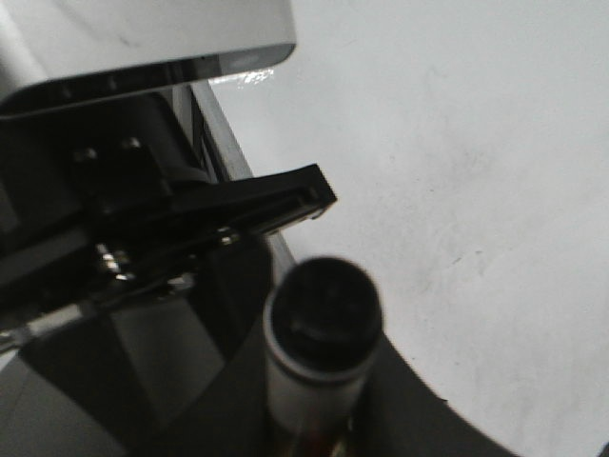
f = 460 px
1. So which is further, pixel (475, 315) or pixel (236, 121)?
pixel (236, 121)
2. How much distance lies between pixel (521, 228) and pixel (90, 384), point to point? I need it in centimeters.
around 20.5 cm
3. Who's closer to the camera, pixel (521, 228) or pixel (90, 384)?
pixel (90, 384)
